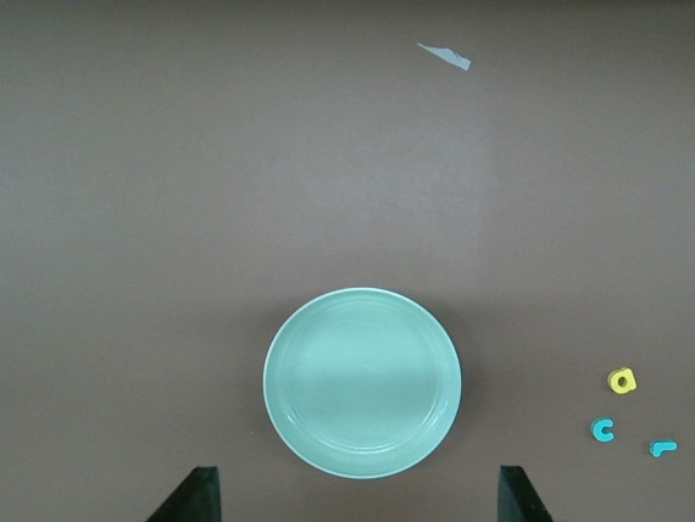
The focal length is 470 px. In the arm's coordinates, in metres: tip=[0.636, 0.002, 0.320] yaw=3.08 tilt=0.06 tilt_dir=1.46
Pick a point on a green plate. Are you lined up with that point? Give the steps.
Green plate: at (363, 381)
Spot straight below the gripper: (381, 311)
Gap right in the image ≈ -0.020 m
Gap up in the image ≈ -0.073 m
Image right, in the arm's axes = (cos(yaw), sin(yaw)) = (cos(3.08), sin(3.08)) = (-0.998, 0.062)
Image up, in the arm's axes = (-sin(yaw), cos(yaw)) = (-0.062, -0.998)
Move = gap right · image right + gap up · image up = -0.020 · (-0.998, 0.062) + (-0.073) · (-0.062, -0.998) = (0.024, 0.072) m
Target = tip + move = (0.636, 0.002) + (0.024, 0.072) = (0.660, 0.074) m
Length of the move = √(0.024² + 0.072²) = 0.076 m
Lined up (within 0.02 m)? 0.076 ≥ 0.02, so no
